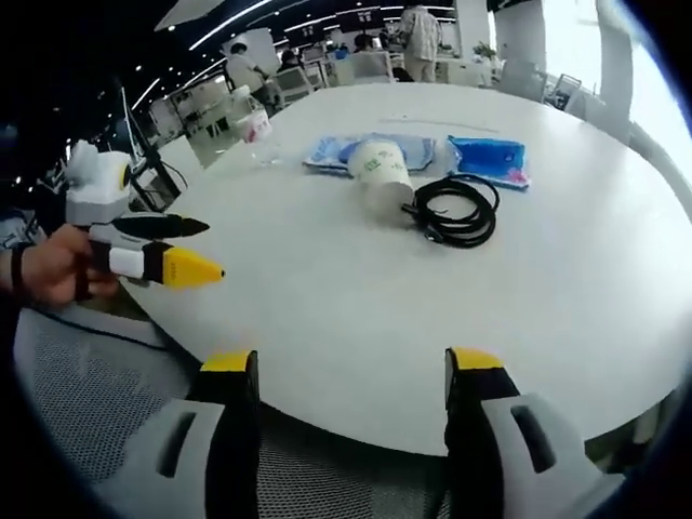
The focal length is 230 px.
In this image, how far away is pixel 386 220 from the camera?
25.5cm

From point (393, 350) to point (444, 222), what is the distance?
137 mm

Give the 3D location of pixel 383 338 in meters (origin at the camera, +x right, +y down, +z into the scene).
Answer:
(0.027, 0.066, 0.172)

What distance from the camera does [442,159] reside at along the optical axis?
319 millimetres

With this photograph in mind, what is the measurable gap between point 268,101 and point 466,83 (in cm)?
277.3

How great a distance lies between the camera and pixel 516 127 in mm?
393

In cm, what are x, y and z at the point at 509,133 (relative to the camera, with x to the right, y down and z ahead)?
(36.5, -27.9, 37.0)

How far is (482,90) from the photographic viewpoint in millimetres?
661

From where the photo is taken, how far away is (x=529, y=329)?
14.5 centimetres

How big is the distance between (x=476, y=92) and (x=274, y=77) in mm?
2674

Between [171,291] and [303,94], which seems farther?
[303,94]

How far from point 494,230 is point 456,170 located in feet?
0.376

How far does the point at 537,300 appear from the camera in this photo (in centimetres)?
15.8

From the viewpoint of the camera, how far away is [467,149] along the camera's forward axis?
276 mm

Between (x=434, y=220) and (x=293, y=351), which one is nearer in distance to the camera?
(x=293, y=351)

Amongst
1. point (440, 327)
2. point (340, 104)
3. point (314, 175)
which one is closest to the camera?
point (440, 327)

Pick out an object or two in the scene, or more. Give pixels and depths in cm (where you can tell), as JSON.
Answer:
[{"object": "mesh chair seat", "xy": [76, 400]}, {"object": "cup", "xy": [386, 177], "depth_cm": 22.2}]

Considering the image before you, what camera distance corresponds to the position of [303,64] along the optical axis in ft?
7.955
